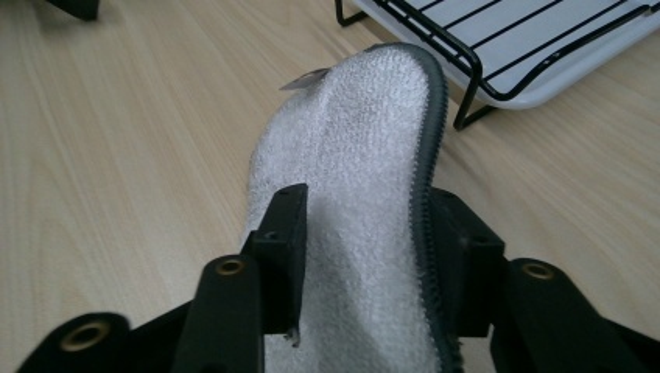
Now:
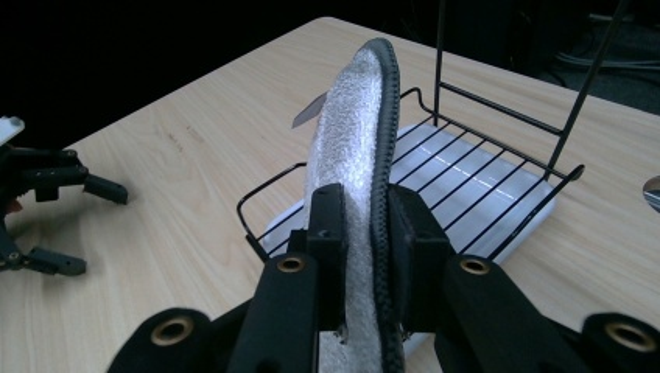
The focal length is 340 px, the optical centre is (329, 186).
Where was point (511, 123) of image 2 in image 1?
out of view
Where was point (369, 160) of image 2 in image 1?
moved
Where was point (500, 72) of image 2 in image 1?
out of view
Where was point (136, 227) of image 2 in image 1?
out of view
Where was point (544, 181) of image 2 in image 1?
out of view
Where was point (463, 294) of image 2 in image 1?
on the gripper
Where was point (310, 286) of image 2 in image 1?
on the gripper
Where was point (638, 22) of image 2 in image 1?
out of view
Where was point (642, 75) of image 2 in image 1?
out of view
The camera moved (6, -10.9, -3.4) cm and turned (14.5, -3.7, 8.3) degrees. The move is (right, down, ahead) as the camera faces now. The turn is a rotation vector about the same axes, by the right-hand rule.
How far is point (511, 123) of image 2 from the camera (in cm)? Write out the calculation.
Match in image 1: out of view, so can't triangulate
Estimated depth ≈ 32.5 cm
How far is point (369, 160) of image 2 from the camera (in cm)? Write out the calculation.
Match in image 1: it moved, so can't triangulate
Estimated depth ≈ 10.0 cm
